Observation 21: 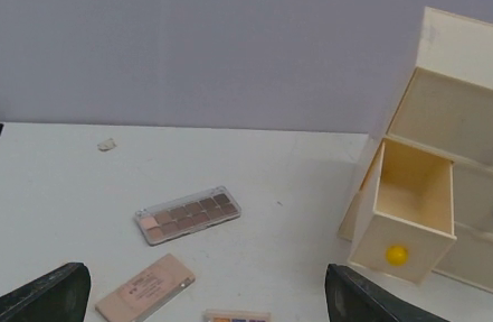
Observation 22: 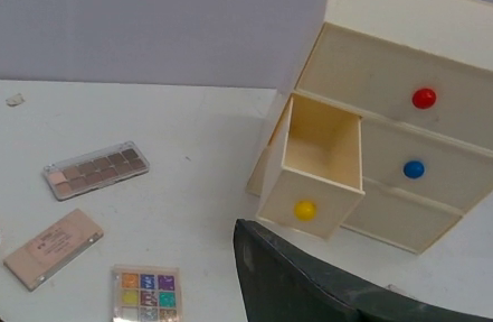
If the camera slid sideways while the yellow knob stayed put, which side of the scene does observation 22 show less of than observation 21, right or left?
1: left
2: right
1
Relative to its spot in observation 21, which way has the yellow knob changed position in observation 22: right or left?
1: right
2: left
2
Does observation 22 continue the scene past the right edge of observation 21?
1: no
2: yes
2
